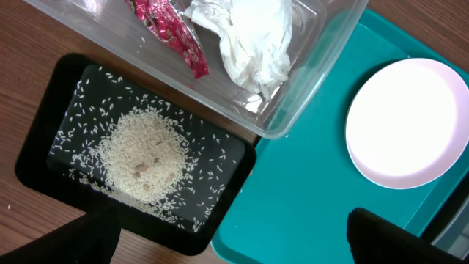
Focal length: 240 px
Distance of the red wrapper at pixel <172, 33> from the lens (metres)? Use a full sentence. From the lens, the red wrapper at pixel <172, 33> is about 0.286 m away.
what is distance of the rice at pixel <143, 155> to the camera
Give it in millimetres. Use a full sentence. The depth of the rice at pixel <143, 155> is 342 mm.
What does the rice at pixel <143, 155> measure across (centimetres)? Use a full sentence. The physical width of the rice at pixel <143, 155> comes out to 11.4 cm.
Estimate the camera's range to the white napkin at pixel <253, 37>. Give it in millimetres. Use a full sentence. From where the picture was taken, the white napkin at pixel <253, 37> is about 286 mm away.
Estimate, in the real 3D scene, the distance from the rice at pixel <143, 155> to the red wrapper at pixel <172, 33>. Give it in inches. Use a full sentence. The segment joining the rice at pixel <143, 155> and the red wrapper at pixel <172, 33> has a length of 6.8 in.
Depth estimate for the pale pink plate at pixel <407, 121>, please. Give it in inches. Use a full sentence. In this image, the depth of the pale pink plate at pixel <407, 121> is roughly 13.9 in.
